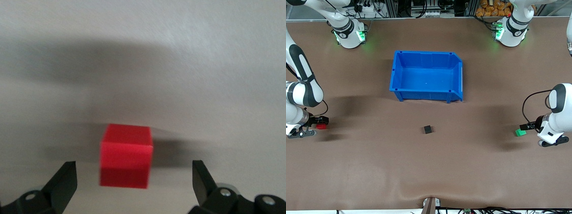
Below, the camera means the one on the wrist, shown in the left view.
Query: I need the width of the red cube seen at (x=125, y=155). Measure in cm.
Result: 3.4 cm
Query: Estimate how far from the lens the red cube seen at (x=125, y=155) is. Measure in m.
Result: 0.128 m
